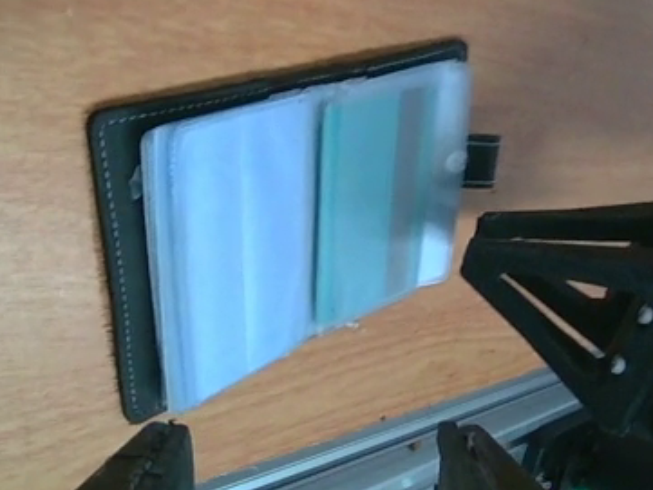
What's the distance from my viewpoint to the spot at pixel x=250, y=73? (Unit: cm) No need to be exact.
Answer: 21 centimeters
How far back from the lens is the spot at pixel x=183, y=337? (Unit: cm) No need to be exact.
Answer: 22 centimeters
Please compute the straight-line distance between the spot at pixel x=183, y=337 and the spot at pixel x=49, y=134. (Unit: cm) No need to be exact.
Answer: 7 centimeters
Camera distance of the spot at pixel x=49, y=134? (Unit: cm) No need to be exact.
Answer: 18 centimeters
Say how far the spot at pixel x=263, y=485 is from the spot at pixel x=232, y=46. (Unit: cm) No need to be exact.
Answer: 19 centimeters
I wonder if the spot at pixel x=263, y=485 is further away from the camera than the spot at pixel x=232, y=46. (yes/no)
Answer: yes
